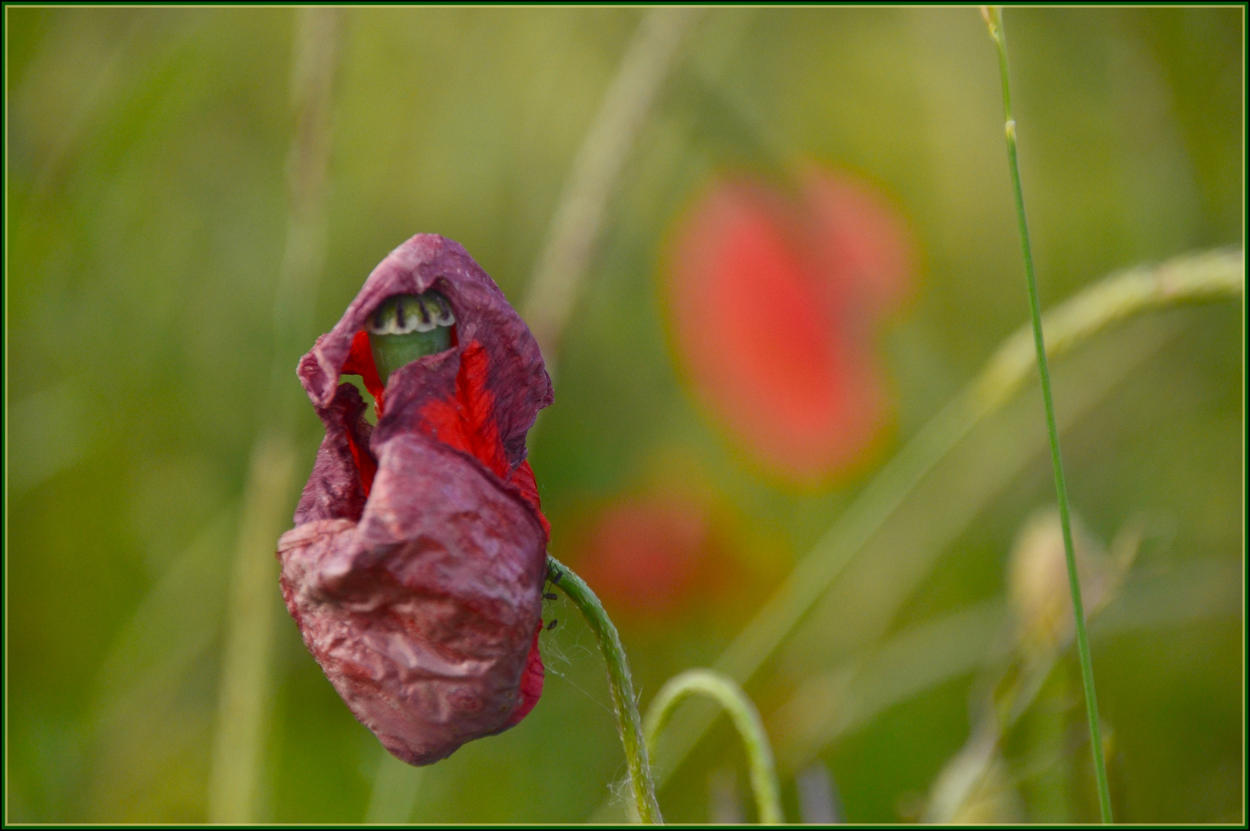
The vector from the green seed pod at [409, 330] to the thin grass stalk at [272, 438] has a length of 10.1 cm.
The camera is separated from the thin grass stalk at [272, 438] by 20.3 cm.
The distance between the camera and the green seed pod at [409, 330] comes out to 10.9 cm.
